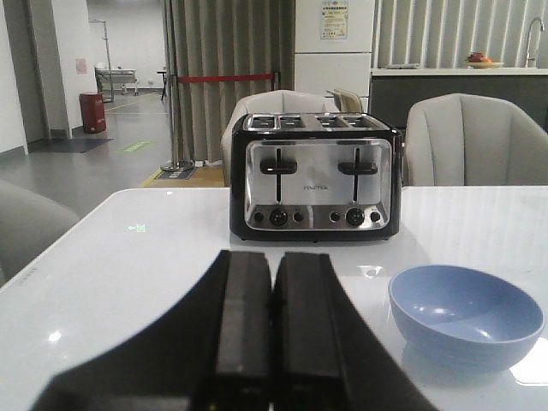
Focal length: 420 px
Prompt: Depth-wise, which is further back, the point at column 214, row 312 or the point at column 54, row 366?
1. the point at column 214, row 312
2. the point at column 54, row 366
Response: 2

Prompt: Please report the distance between the lens and the point at column 307, row 340.
1. 125 millimeters
2. 78 millimeters
3. 316 millimeters
4. 198 millimeters
Response: 2

Prompt: How far into the scene is the point at column 388, row 371, counting from the camera?
1. 44 millimeters
2. 27 millimeters
3. 17 millimeters
4. 72 millimeters
Response: 4

Prompt: Between the point at column 408, row 130 and the point at column 335, row 375, which is at greater depth?
1. the point at column 335, row 375
2. the point at column 408, row 130
Response: 2

Prompt: does the camera sit more than 300 millimeters from the point at column 300, row 169
1. Yes
2. No
Response: 1

Prompt: Could you tell me how far apart the point at column 388, row 371 and the point at column 214, row 312 really are?
1. 34 millimeters
2. 58 millimeters
Response: 1

Prompt: How much is the distance from the point at column 54, row 366 to the point at column 408, row 130?
1. 5808 millimeters
2. 560 millimeters
3. 1221 millimeters
4. 2663 millimeters
Response: 3

